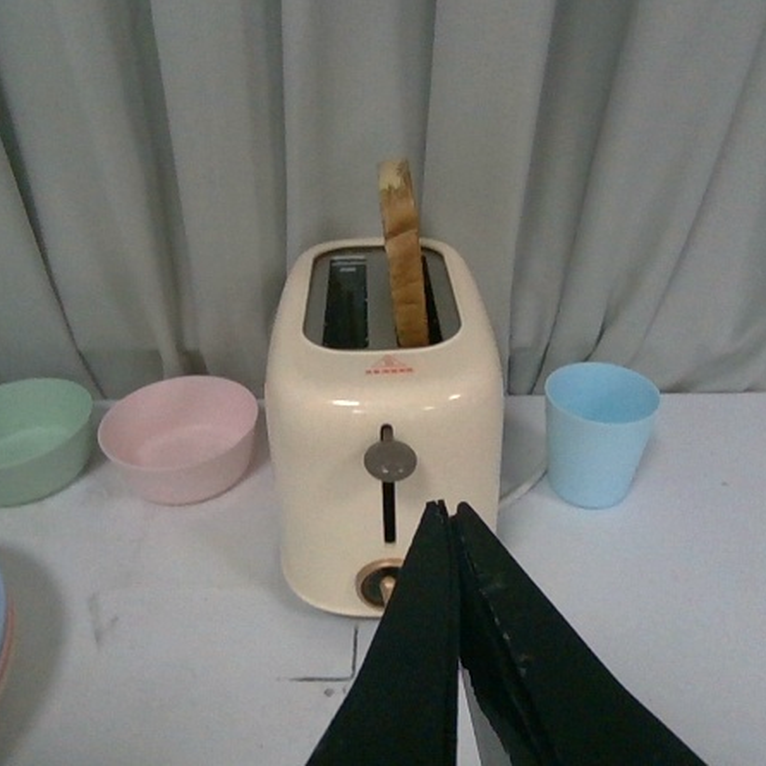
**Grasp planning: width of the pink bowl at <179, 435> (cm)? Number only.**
11.4

